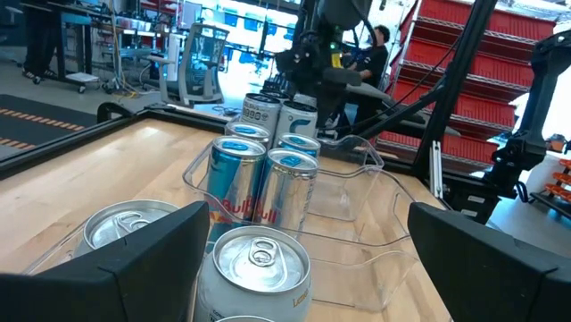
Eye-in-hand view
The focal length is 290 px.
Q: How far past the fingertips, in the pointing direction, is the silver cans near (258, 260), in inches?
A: 1.6 inches.
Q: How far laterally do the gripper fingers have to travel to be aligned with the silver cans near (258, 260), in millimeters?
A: Left 27 millimeters.
